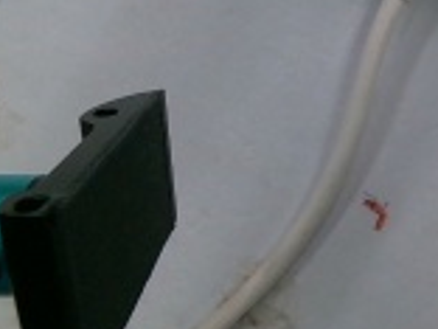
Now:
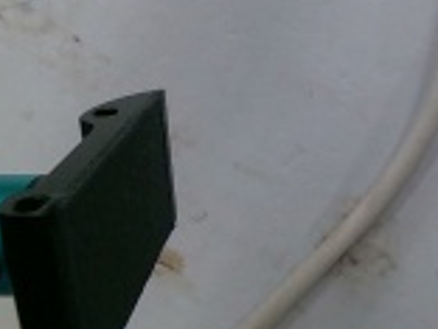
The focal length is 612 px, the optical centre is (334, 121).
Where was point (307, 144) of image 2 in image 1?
[212, 208]
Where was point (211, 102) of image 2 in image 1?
hidden
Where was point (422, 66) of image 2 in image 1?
[325, 136]
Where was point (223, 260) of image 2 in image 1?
hidden
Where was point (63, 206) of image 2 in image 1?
on the gripper
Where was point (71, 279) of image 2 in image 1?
on the gripper
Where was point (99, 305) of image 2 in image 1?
on the gripper
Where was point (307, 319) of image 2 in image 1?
out of view
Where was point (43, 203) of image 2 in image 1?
on the gripper
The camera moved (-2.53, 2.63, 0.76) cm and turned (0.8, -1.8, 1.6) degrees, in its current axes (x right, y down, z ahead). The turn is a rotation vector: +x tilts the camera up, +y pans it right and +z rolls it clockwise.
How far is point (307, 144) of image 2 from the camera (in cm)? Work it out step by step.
Same point in image 1: (212, 208)
Lens distortion: small
Without the rotation = (212, 208) rotated by (-0.8, 1.8, -1.6) degrees = (234, 219)
Disparity in y = 219 - 144 = 75 px
Pixels from centre = 219 - 121 = 98 px
Depth = (focal length * move down - pixels from centre * move ahead) / disparity = (612 * 2.63 - 98 * 0.76) / 75 = (1609.56 - 74.48) / 75 = 1535.08 / 75 = 20.5 cm
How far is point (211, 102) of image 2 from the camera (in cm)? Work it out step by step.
Same point in image 1: hidden, so can't triangulate
Estimated depth ~ 20.6 cm
